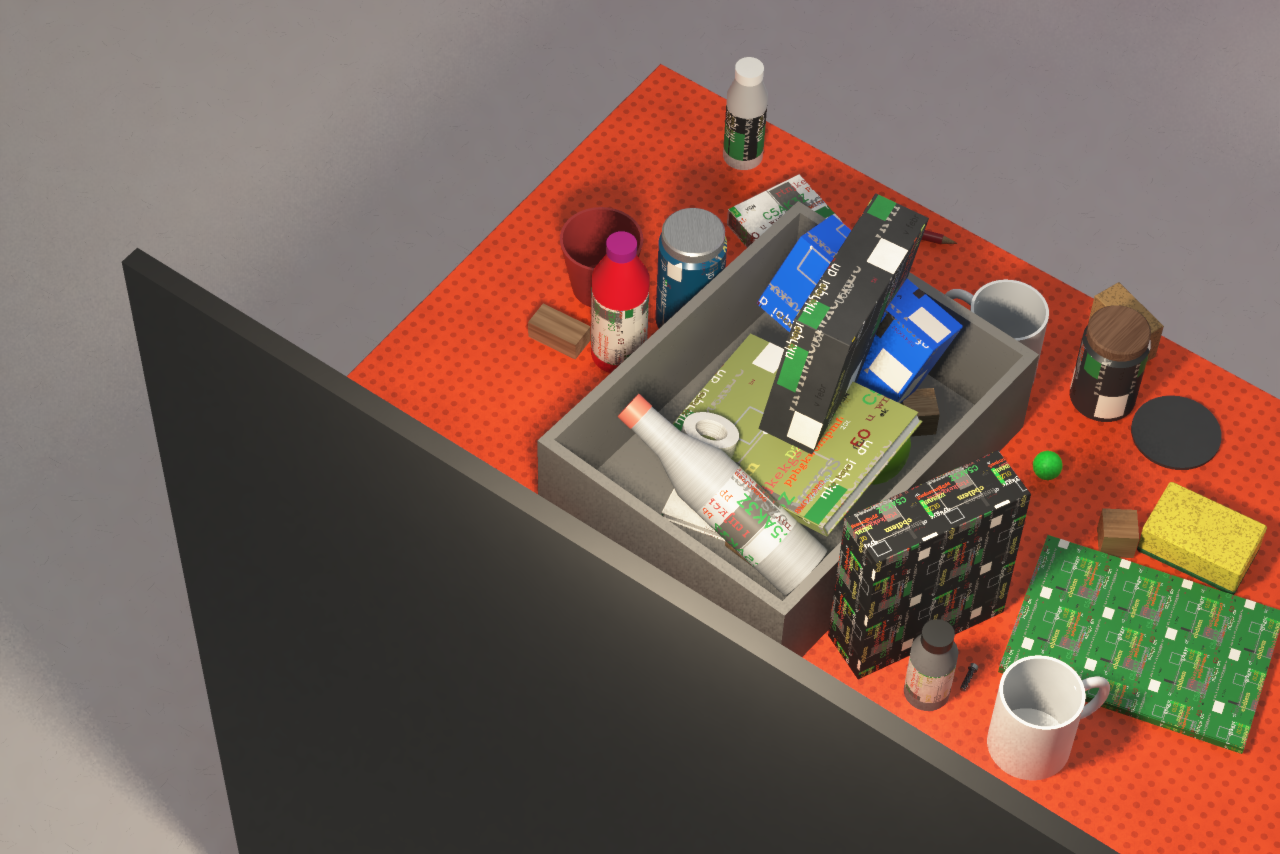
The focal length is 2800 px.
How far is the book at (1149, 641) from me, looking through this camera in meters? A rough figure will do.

2.7 m

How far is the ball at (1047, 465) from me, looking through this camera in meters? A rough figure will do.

2.8 m

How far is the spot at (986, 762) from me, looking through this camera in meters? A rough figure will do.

2.6 m

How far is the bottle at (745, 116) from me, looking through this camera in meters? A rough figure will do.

3.0 m

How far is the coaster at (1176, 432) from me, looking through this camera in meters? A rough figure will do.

2.8 m

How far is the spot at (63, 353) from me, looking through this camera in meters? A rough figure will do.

3.9 m

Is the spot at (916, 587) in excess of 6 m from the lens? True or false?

False

